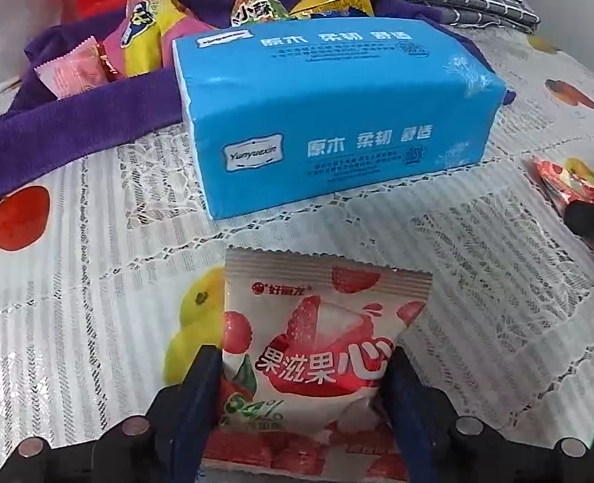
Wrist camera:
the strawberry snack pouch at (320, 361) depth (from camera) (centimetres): 9.8
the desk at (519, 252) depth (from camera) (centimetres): 15.5
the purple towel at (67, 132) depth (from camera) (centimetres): 18.2
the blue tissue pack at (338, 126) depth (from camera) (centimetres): 14.6
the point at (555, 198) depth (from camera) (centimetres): 17.8
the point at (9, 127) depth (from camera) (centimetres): 16.2
